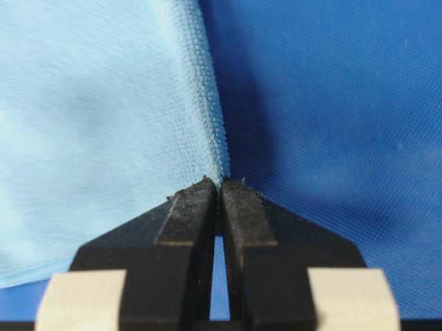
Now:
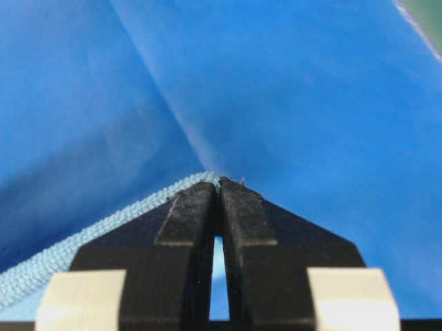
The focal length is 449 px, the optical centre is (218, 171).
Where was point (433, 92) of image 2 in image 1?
out of view
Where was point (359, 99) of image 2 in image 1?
out of view
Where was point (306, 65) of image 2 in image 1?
out of view
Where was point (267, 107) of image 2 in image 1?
out of view
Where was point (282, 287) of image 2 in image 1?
on the gripper
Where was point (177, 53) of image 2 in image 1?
out of view
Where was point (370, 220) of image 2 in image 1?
out of view
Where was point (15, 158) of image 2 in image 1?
out of view
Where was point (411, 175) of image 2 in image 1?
out of view
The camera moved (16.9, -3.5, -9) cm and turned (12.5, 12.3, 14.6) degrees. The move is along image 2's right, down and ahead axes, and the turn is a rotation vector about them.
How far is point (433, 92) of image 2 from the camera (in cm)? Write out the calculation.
Match in image 1: out of view, so can't triangulate
Depth by eye ≈ 28.9 cm
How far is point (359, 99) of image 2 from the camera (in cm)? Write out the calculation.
Match in image 1: out of view, so can't triangulate
Depth by eye ≈ 29.5 cm
